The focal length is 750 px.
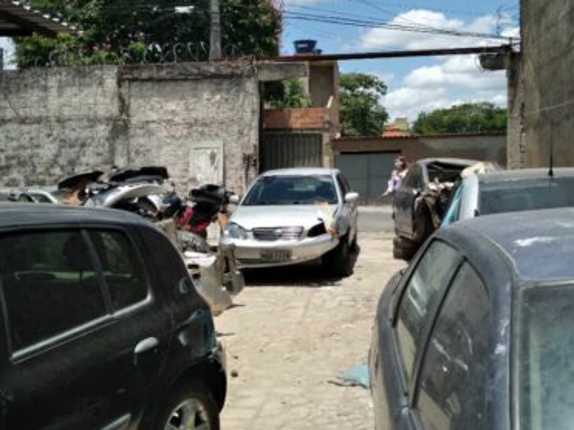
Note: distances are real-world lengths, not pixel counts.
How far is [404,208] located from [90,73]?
971cm

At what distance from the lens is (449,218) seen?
6273 millimetres

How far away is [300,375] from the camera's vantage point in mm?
6235

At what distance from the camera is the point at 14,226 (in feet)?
9.51

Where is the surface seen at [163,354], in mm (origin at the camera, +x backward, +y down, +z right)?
(-3507, 637, -563)

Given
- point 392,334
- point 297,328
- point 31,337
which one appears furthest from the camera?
point 297,328

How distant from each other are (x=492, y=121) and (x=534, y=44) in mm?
61873

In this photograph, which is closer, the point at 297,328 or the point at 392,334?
the point at 392,334

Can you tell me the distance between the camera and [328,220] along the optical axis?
1030 centimetres

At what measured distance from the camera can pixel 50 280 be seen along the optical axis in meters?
3.03

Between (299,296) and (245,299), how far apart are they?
676 mm

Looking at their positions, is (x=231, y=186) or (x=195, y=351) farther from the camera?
(x=231, y=186)

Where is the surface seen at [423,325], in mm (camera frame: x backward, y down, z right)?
(-2781, 408, 503)

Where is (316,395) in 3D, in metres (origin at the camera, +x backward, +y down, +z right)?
(-5.70, 1.34, 0.22)

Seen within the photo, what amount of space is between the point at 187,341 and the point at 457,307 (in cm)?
170

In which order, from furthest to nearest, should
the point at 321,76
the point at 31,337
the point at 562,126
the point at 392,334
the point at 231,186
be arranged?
the point at 321,76 → the point at 231,186 → the point at 562,126 → the point at 392,334 → the point at 31,337

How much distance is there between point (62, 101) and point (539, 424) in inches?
730

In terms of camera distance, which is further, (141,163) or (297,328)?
(141,163)

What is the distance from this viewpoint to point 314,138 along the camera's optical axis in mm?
19931

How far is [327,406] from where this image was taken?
5.43m

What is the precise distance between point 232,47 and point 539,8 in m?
12.9

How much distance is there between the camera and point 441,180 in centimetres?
1325

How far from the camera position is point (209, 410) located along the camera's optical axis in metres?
3.91
